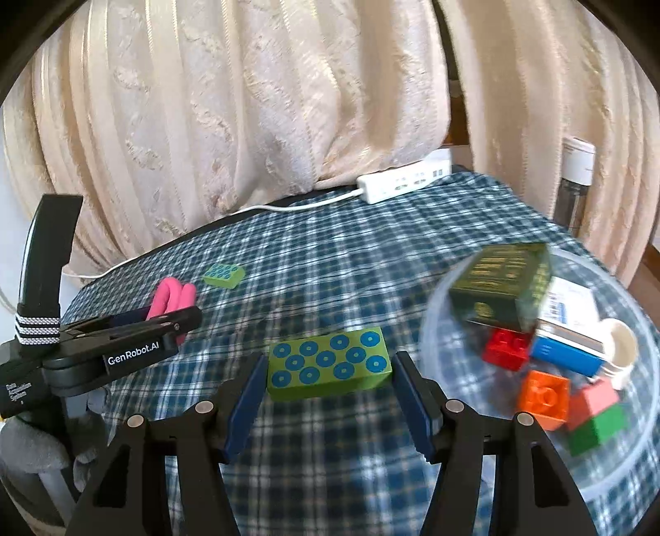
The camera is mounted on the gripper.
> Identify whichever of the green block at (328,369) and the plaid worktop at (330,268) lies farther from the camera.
the plaid worktop
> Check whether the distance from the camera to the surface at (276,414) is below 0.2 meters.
Yes.
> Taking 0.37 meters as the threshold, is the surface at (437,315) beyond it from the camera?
No.
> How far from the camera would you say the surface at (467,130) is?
The depth is 0.396 meters.
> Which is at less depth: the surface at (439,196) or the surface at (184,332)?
The surface at (184,332) is closest.
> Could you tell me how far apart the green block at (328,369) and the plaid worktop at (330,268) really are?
approx 0.185 meters
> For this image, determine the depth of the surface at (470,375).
It's 0.155 meters away.
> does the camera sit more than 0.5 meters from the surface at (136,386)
No.
